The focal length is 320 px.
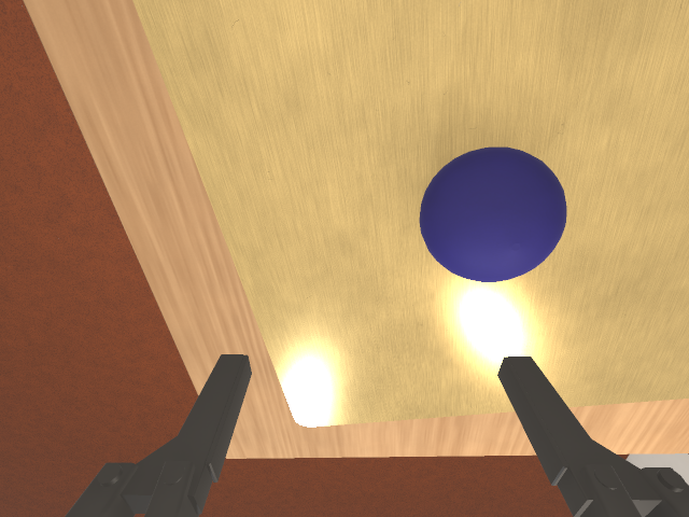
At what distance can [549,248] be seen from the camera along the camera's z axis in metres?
0.14

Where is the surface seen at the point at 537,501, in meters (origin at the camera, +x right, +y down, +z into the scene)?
(1.266, 1.590, 2.087)

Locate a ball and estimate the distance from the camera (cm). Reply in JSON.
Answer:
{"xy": [493, 214], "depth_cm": 13.0}

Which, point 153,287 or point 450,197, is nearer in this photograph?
point 450,197

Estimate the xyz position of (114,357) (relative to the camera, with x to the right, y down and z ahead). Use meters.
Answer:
(-1.090, 0.467, 1.511)

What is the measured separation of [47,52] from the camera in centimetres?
16.1

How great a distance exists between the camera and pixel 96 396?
5.453 ft

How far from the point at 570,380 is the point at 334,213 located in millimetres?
245

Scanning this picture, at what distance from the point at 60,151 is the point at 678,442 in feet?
5.06

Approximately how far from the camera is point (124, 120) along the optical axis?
0.18m

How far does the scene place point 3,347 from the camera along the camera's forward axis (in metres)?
1.50

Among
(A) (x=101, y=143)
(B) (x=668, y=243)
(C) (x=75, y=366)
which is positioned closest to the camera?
(A) (x=101, y=143)

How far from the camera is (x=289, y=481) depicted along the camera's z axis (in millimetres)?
2041

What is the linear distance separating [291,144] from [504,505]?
2815mm

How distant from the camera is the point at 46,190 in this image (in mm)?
1107

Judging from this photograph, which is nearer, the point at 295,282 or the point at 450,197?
the point at 450,197

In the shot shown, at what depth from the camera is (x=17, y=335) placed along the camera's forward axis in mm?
1456

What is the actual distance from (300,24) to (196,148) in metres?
0.09
